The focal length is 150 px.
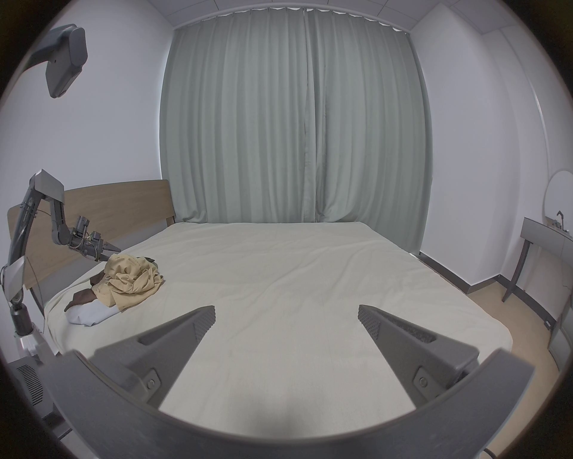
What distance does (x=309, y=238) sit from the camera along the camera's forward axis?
1063 mm

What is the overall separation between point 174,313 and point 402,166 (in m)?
1.956

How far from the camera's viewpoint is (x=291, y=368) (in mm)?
272

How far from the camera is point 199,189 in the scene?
4.634 feet

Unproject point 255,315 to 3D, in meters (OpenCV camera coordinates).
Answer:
(-0.092, 0.257, 0.424)

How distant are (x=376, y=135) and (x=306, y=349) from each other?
1648 mm

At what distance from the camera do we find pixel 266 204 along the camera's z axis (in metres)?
1.466

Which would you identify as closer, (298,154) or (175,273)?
(175,273)

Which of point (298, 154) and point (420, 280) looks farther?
point (298, 154)

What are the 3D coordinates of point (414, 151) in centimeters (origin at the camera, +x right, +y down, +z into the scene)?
(129.6, -78.6, 117.6)

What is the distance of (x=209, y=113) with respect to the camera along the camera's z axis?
116.4 centimetres

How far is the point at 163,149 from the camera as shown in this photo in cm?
120.6

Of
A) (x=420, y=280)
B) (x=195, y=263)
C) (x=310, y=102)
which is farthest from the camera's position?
(x=310, y=102)

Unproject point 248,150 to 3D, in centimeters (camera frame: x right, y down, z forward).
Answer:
(-33.7, -71.4, 128.0)

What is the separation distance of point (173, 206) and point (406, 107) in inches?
103.30

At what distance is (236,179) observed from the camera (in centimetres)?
139.3

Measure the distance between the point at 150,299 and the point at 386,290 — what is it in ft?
2.956

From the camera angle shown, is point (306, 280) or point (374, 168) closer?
point (306, 280)

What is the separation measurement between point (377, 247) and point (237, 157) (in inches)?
54.24

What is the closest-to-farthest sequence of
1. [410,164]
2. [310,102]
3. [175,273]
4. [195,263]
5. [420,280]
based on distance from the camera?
[420,280]
[175,273]
[195,263]
[310,102]
[410,164]

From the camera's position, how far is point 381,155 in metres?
1.239

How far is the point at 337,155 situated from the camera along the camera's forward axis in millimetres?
1266

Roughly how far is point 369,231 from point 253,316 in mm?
1160
